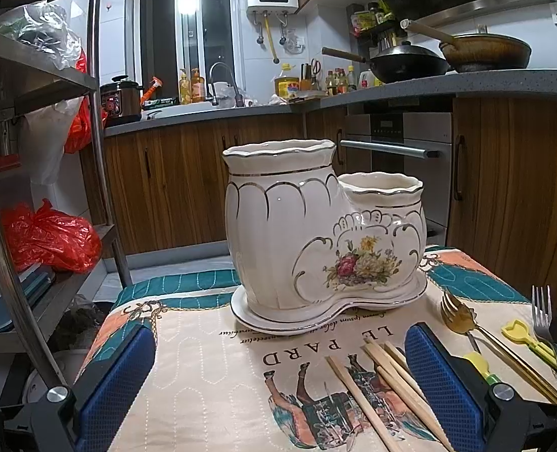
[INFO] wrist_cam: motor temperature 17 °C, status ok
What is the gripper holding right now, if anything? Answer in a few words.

Nothing, it's empty

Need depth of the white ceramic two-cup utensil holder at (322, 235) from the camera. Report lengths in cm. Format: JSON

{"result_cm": 21}

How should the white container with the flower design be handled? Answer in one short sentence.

Grip it gently and set it down softly, as it looks breakable.

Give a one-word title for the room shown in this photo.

Kitchen

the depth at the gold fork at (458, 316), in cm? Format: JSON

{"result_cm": 23}

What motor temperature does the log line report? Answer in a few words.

17 °C

